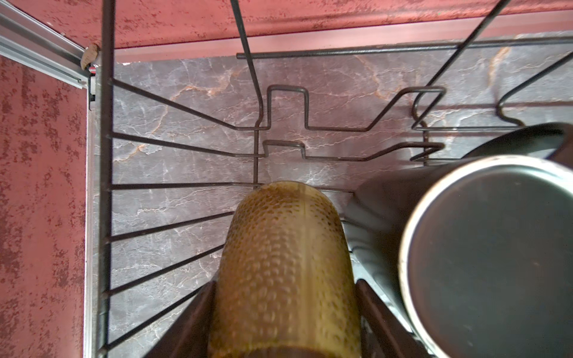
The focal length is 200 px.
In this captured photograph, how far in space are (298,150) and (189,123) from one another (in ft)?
0.40

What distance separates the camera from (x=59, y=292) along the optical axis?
25.0 centimetres

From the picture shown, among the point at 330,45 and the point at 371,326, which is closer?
the point at 371,326

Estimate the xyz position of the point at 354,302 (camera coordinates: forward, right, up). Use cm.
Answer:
(7.7, 2.7, -4.5)

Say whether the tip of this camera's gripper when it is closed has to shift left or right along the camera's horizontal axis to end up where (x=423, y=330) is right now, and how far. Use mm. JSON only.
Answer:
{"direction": "right", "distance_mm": 51}

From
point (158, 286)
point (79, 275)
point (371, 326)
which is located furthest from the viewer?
point (79, 275)

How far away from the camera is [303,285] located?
0.07 meters

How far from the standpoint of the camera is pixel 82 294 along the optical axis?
10.87 inches

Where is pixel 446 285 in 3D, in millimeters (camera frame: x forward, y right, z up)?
(76, 62, -39)

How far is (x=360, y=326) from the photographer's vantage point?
0.07 meters

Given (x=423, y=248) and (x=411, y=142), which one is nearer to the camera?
(x=423, y=248)

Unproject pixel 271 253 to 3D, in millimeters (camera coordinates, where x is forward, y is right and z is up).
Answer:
(75, -5, -27)

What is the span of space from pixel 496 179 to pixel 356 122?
137mm

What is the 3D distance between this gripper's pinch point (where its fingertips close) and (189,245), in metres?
0.16

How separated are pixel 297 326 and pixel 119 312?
265 millimetres

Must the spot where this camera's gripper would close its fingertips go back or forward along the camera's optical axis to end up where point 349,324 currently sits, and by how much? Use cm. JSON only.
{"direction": "back", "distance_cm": 2.6}

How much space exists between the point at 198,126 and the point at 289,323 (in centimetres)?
20.5

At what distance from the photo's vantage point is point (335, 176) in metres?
0.20

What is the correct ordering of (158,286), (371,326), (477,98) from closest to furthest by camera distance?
(371,326) < (477,98) < (158,286)

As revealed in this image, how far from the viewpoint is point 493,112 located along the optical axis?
0.613 feet

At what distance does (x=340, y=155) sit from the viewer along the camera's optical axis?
20.0 centimetres

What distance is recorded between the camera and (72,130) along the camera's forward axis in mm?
267

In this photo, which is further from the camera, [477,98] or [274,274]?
[477,98]

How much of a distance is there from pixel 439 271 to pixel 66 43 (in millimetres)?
395

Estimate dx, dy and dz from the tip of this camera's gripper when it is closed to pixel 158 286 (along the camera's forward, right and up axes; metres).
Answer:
(0.122, -0.136, -0.060)

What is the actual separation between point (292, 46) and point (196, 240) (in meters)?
0.22

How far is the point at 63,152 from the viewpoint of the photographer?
0.842 feet
